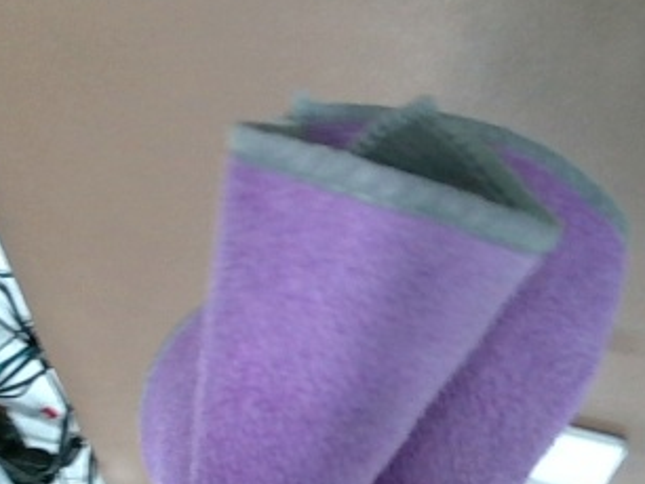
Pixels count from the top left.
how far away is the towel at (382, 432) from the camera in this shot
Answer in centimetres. 12.7
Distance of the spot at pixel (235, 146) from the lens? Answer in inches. 4.9
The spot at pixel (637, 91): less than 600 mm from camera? yep
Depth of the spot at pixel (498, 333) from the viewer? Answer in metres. 0.138
